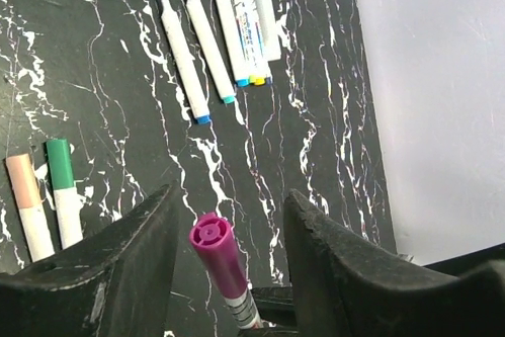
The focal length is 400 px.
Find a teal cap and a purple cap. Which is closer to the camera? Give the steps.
Teal cap: at (58, 151), depth ≈ 23.7 cm
Purple cap: at (212, 237), depth ≈ 11.2 cm
Compare the depths: 11.2 < 23.7
Closer: purple cap
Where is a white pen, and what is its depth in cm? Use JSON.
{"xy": [171, 21], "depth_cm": 31.4}
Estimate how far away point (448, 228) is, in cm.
66.7
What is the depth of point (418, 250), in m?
0.711
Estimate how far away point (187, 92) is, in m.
0.329
